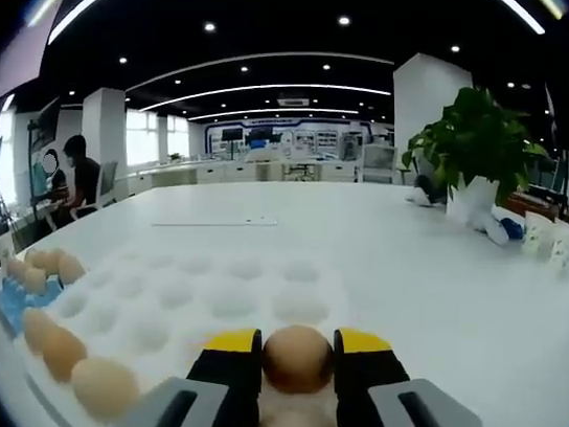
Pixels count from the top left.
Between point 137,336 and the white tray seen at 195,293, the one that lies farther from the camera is the white tray seen at 195,293.
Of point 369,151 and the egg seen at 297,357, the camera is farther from point 369,151.
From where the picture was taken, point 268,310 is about 0.16 m away.
